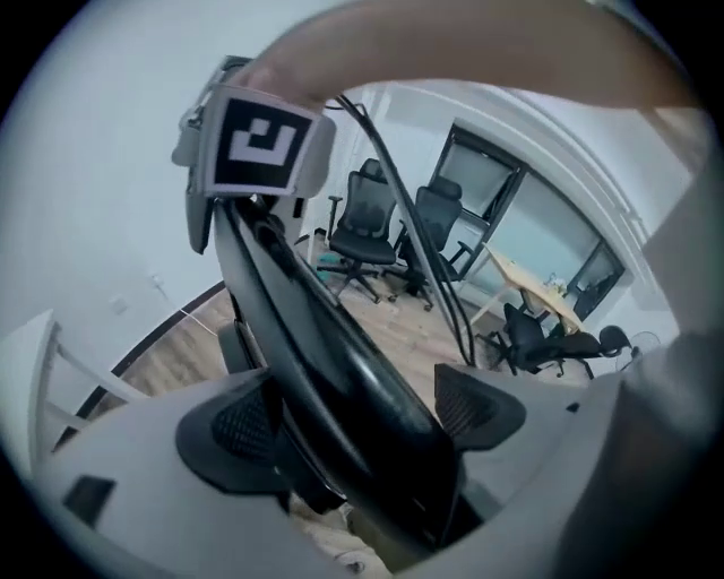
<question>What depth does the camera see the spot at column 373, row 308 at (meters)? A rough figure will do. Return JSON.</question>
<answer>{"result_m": 1.5}</answer>
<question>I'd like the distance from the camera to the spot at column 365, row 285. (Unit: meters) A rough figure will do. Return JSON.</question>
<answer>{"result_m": 1.5}</answer>
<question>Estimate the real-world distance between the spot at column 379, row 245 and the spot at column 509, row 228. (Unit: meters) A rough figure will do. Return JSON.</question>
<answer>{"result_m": 1.8}</answer>
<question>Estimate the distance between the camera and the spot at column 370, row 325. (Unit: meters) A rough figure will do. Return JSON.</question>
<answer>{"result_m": 1.4}</answer>
